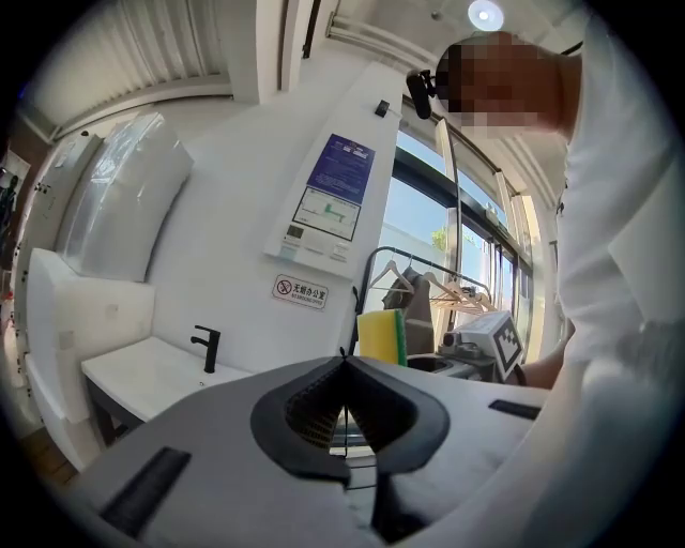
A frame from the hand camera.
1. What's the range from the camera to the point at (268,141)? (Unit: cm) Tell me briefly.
The estimated depth of the point at (268,141) from the camera is 77 centimeters.
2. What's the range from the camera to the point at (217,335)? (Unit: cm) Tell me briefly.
The estimated depth of the point at (217,335) from the camera is 54 centimeters.
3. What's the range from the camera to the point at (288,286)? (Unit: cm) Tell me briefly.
The estimated depth of the point at (288,286) from the camera is 73 centimeters.
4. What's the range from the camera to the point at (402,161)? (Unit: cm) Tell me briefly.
The estimated depth of the point at (402,161) from the camera is 132 centimeters.
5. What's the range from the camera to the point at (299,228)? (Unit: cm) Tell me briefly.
The estimated depth of the point at (299,228) from the camera is 73 centimeters.
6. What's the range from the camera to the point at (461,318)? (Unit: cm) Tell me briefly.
The estimated depth of the point at (461,318) from the camera is 135 centimeters.
